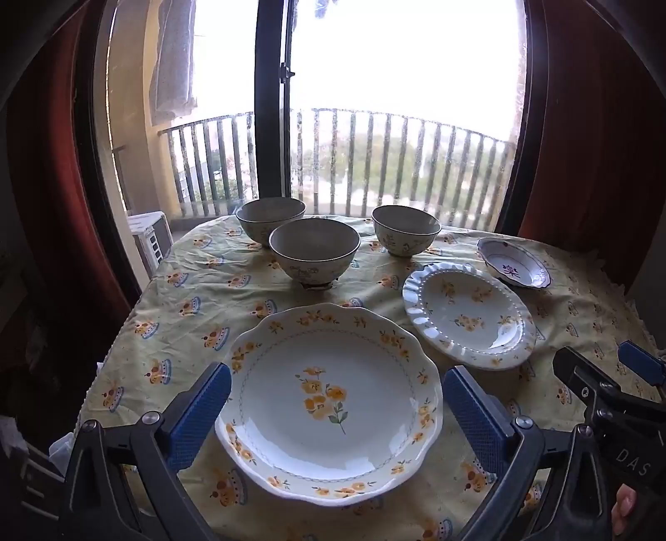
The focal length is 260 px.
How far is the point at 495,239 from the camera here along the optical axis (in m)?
0.487

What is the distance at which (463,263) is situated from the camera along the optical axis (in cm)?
45.7

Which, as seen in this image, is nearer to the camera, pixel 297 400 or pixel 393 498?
pixel 393 498

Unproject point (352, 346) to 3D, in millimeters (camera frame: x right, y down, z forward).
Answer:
(20, 63, 288)

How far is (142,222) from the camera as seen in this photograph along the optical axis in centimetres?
122.2

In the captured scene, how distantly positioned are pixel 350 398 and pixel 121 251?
1.181 meters

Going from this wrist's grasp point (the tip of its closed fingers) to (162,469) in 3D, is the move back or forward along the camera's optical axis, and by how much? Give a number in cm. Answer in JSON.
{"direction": "back", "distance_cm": 8.9}

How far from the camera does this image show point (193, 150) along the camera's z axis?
1.838 metres

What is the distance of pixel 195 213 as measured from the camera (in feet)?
7.384

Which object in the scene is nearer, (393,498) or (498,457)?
(498,457)

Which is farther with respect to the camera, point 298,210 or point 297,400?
point 298,210

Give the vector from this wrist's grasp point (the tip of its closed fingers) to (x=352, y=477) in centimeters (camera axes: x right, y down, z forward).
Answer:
(1.4, 11.8, 3.9)

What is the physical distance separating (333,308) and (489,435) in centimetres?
24.2

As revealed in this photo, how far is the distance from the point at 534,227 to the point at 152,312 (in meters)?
0.949

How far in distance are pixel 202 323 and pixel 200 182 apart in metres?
2.337

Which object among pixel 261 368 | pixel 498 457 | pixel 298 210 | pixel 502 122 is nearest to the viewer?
pixel 498 457

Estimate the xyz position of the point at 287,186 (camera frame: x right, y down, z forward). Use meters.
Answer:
(-0.143, -0.315, 0.717)

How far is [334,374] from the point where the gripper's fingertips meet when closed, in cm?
14.6

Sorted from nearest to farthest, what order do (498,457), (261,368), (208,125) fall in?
(498,457) → (261,368) → (208,125)

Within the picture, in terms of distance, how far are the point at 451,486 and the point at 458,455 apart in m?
0.034

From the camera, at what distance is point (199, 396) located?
0.260 feet

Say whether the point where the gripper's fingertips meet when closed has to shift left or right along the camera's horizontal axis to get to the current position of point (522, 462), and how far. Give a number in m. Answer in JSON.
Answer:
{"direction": "right", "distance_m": 0.051}

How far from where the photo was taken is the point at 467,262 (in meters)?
0.460

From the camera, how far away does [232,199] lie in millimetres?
2198

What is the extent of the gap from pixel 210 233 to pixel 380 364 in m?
0.441

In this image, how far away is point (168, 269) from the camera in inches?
15.09

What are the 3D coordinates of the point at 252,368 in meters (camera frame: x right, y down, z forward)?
(-0.086, 0.080, 0.250)
